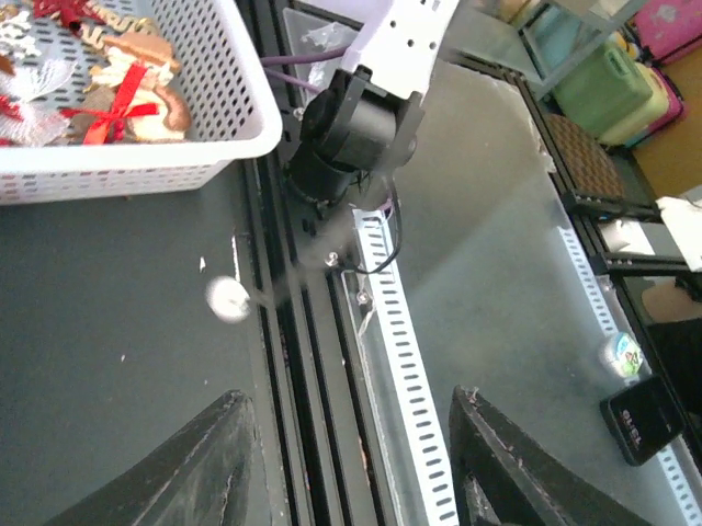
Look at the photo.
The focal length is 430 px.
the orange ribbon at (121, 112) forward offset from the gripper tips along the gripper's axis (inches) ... 11.6
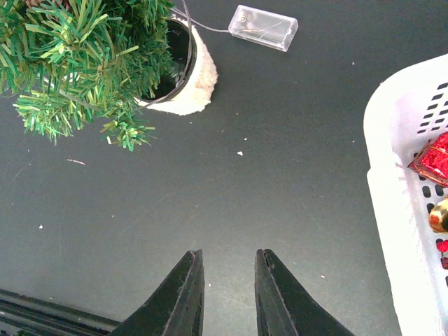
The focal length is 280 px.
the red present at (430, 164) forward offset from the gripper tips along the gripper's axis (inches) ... 5.1
